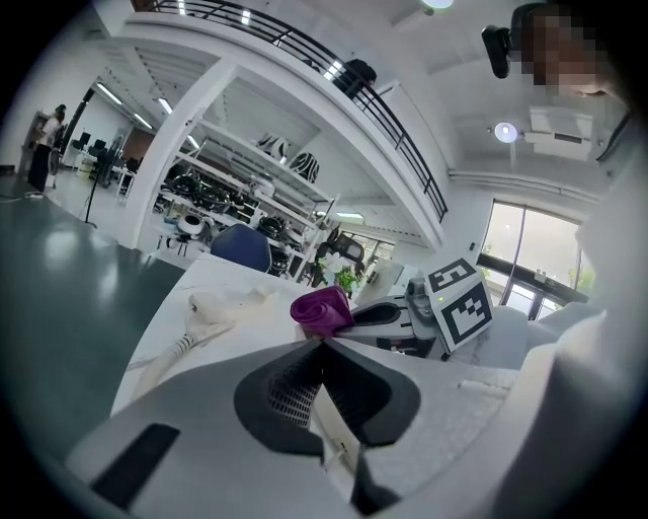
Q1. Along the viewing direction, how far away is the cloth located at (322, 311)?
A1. About 188 millimetres.

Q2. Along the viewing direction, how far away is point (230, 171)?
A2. About 5337 millimetres.

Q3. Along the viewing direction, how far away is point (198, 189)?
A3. About 1421 millimetres.

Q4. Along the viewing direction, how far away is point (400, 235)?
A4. About 4327 millimetres.

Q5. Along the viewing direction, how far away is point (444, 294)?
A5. About 128 millimetres.

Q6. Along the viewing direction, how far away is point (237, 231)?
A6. About 1009 millimetres.

